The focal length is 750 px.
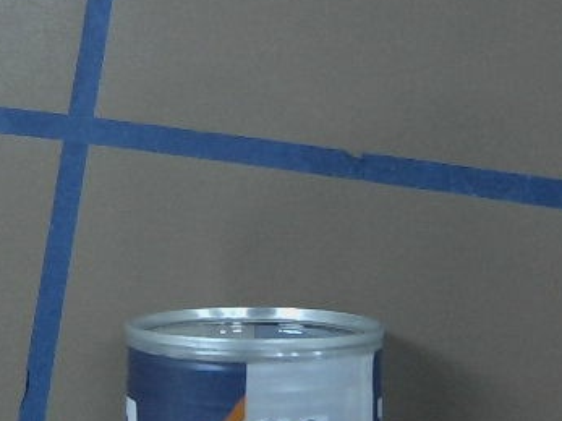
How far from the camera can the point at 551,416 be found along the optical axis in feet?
0.826

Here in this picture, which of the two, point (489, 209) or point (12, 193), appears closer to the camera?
point (489, 209)

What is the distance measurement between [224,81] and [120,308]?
0.090 meters

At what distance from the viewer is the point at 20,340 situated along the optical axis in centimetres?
27.7

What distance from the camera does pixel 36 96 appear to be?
0.280 meters

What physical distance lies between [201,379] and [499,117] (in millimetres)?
137

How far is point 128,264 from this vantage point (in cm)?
27.3

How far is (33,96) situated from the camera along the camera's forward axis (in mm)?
280

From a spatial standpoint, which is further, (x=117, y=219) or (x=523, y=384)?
(x=117, y=219)

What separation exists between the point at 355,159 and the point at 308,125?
0.021 meters

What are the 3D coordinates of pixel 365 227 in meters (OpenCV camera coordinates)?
(0.029, 0.006, 0.262)

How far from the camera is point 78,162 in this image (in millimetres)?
276

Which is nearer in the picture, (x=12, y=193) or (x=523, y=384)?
(x=523, y=384)

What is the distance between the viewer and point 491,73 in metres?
0.258

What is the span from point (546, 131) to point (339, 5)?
8.4 centimetres

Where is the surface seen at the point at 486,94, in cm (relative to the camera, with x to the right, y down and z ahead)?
(7.1, -4.0, 25.8)

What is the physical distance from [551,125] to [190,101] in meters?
0.126

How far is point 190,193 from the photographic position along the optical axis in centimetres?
27.1

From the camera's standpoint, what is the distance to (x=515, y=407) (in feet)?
0.831

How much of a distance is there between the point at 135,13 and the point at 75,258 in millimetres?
93

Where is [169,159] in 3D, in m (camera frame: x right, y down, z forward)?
(-0.041, -0.019, 0.272)
